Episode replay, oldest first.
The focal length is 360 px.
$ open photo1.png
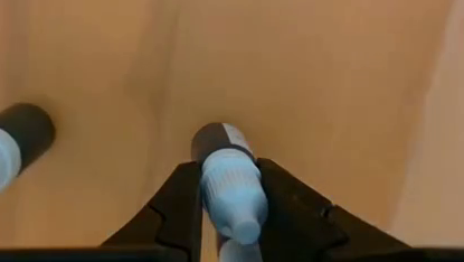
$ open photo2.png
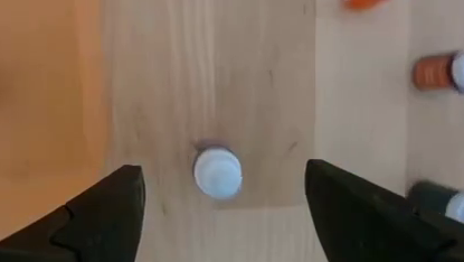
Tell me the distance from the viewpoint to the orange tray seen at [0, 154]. 14.3cm or so.
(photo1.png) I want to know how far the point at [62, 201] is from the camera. The camera is 11.9cm from the point at [62, 201].
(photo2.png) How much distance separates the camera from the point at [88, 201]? 7.3cm, roughly.
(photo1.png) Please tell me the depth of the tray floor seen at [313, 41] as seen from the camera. The tray floor seen at [313, 41] sits about 11.1cm away.
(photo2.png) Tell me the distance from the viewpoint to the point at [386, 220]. 7.4cm, roughly.
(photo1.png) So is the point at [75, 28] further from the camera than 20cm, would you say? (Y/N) N
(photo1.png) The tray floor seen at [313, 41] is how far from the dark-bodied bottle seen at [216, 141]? Looks like 4.3cm.
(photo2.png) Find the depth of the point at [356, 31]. 16.9cm.
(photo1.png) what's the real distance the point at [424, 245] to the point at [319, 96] Best guess: 6.6cm.
